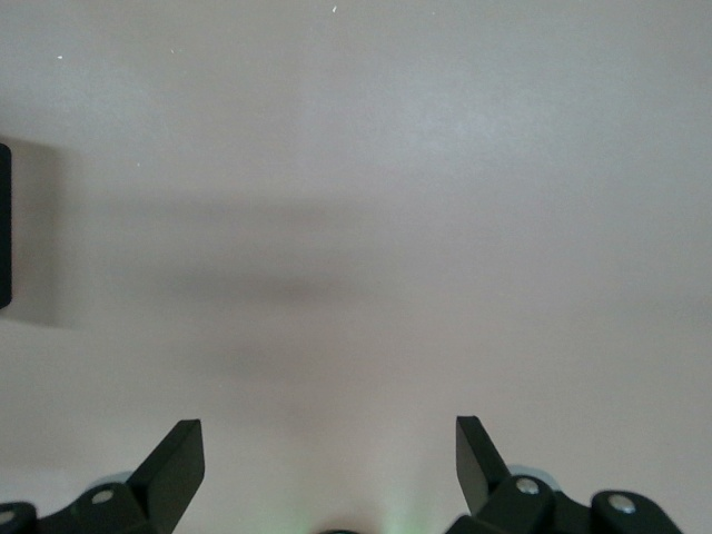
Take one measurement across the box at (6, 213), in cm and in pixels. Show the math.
Physical size ~ 21.8 cm
Edge pixels: (6, 145), (6, 306)
Size in the image = 306 - 145 = 161 px
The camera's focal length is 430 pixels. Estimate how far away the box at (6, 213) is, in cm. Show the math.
Distance from the camera = focal length * physical size / size in the image = 430 * 21.8 / 161 = 58.2 cm
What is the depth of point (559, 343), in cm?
58.9
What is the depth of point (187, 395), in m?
0.634
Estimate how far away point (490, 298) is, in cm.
57.8
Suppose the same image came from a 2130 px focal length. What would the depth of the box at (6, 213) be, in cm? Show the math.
Distance from the camera = focal length * physical size / size in the image = 2130 * 21.8 / 161 = 288.4 cm
